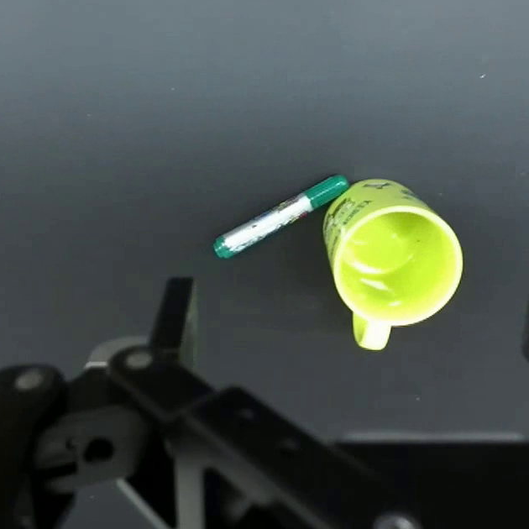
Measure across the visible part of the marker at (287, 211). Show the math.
True size ≈ 12.0 cm
Endpoints: (215, 252), (346, 179)
Size in the image = √((346 − 215)² + (252 − 179)²) = 150 px
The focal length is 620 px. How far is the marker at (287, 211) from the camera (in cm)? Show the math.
Depth = focal length × true size / size in the image = 620 × 12.0 / 150 = 49.6 cm
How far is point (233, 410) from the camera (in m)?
0.09
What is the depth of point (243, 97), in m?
0.48
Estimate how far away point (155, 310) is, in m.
0.54
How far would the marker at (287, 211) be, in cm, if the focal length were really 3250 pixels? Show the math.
Depth = focal length × true size / size in the image = 3250 × 12.0 / 150 = 260.0 cm
